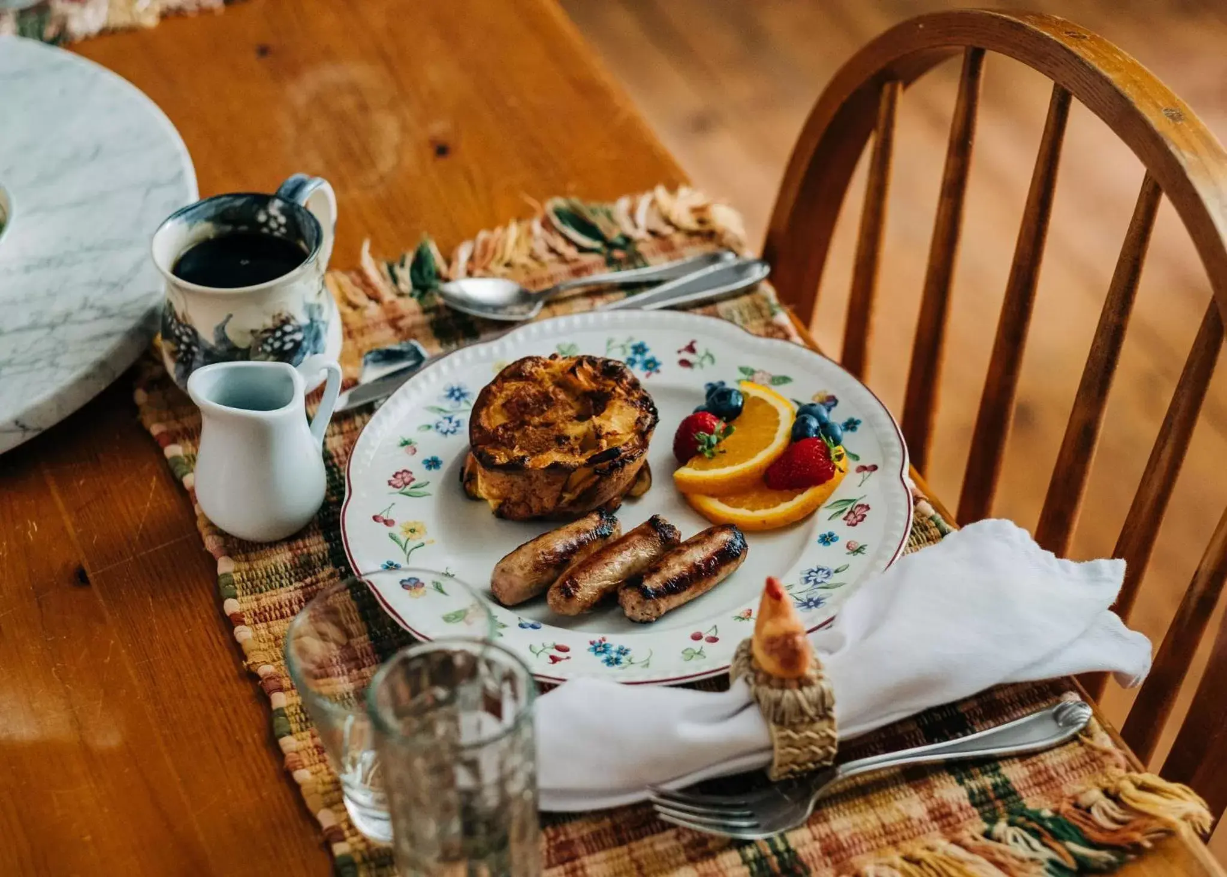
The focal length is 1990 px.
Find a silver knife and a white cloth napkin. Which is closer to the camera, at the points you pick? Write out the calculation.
Silver knife: pixel (643, 300), depth ≈ 106.8 cm
White cloth napkin: pixel (865, 662), depth ≈ 84.2 cm
Compare the depths: 84.2 < 106.8
Answer: white cloth napkin
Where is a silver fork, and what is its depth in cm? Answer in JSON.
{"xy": [815, 785], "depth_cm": 82.2}
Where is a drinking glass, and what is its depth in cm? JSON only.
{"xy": [349, 670], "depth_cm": 84.9}
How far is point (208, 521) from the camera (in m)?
0.954
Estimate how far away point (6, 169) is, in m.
1.117
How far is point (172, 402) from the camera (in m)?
1.018
